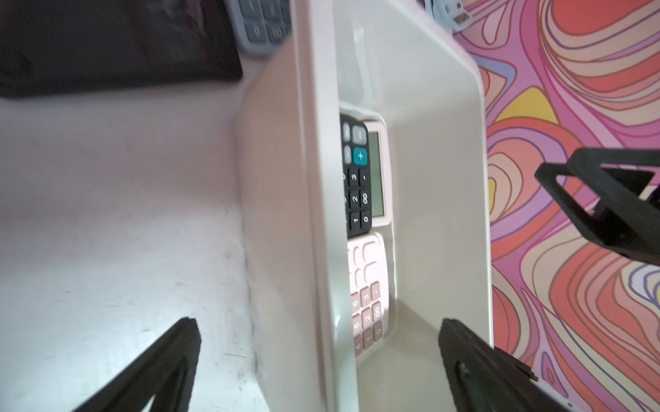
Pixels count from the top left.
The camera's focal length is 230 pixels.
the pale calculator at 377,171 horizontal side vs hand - right
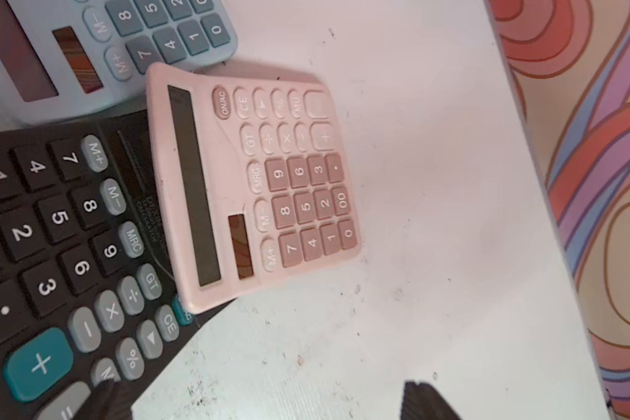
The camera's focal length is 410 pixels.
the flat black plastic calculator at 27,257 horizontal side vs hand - left
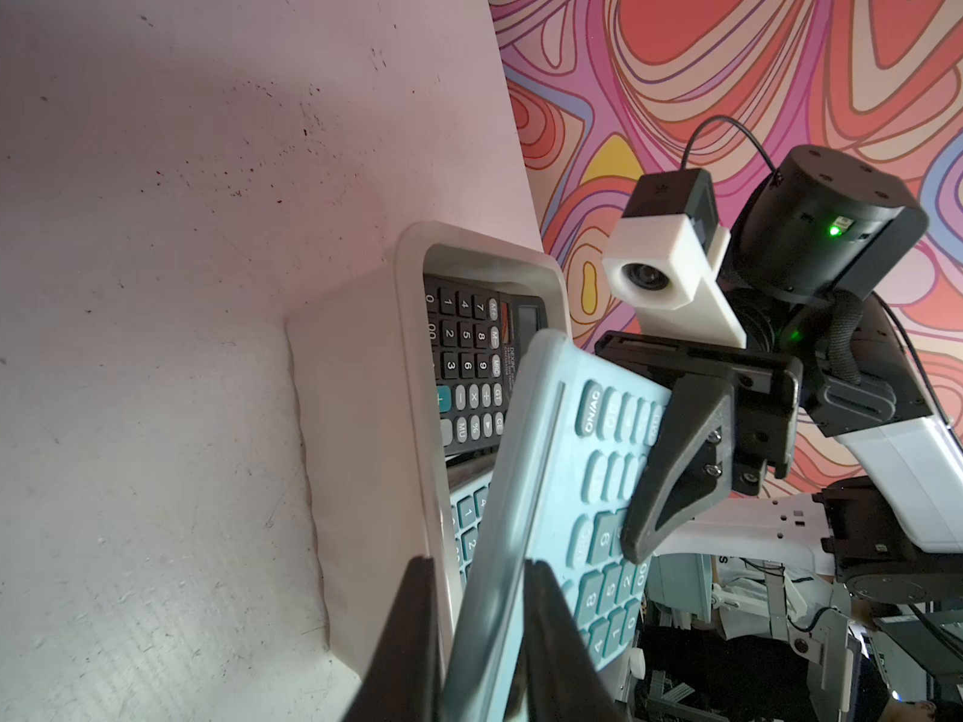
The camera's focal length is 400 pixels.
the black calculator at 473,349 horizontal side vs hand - left
